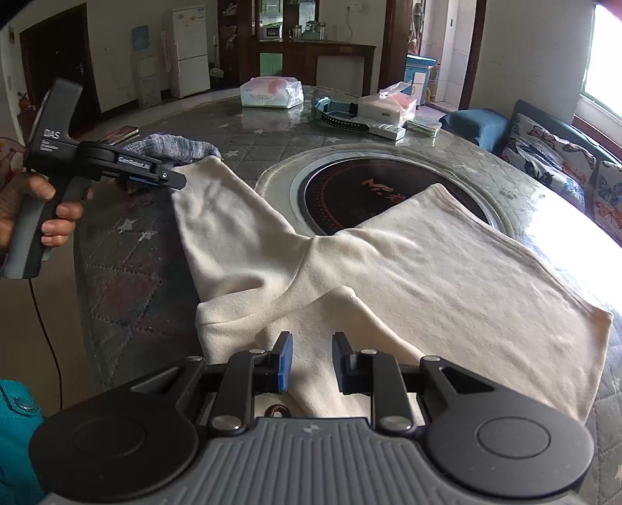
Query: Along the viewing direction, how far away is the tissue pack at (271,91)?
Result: 545 millimetres.
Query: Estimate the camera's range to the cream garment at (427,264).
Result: 243 millimetres.
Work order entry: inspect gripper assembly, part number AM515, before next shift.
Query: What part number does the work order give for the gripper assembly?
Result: The part number given is AM515.
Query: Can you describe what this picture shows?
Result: A black two-jawed gripper faces a cream garment spread over a table with a round dark inset panel, while a hand on the left holds another black device in a home interior.
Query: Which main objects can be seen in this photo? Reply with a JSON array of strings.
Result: ["cream garment", "dark round cooktop", "table with grey quilted cover", "tissue packs", "black gripper", "handheld black device", "blue sofa", "patterned cushions", "white refrigerator"]
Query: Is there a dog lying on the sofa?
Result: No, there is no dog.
